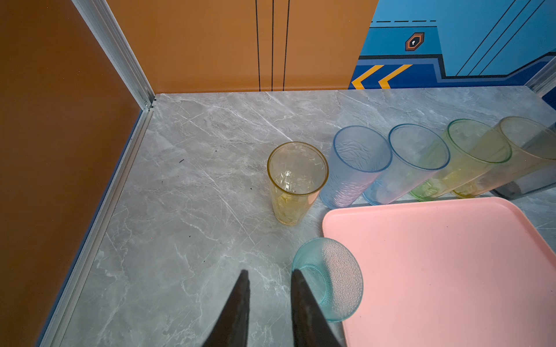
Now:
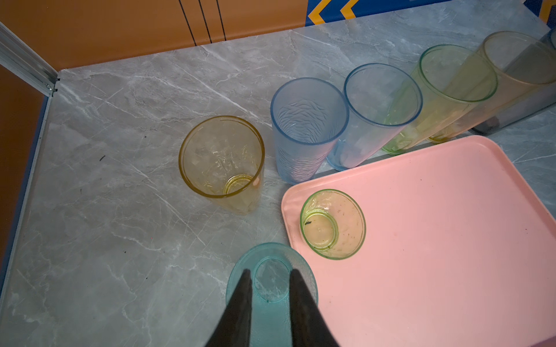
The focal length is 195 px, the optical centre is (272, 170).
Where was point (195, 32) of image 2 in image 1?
[262, 81]
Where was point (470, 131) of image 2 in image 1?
[492, 193]
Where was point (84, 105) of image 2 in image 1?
[173, 120]
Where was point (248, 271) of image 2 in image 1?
on the gripper
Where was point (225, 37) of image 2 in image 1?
[283, 88]
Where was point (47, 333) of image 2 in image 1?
[120, 289]
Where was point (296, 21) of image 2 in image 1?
[342, 84]
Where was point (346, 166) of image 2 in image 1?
[380, 202]
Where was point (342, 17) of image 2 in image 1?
[379, 87]
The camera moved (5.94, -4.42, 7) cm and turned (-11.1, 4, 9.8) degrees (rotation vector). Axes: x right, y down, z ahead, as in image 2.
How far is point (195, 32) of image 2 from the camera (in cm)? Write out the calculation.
Match in image 1: (262, 81)
Lens distortion: small, but non-square pixels can throw off triangulation
Depth ≈ 44.7 cm
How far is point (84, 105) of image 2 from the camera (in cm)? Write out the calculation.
Match in image 1: (173, 120)
Lens distortion: small
Corrected for the turn = (173, 120) rotated by (11.1, -4, -9.8) degrees = (137, 96)
Shift in x = 137 - 84 = 53 px
Pixels from centre = 137 - 272 = -135 px
Depth = (focal length · move right - pixels from centre · move ahead) / shift = (195 · 5.94 - (-135) · 7) / 53 = (1158.3 - (-945)) / 53 = 2103.3 / 53 = 39.7 cm
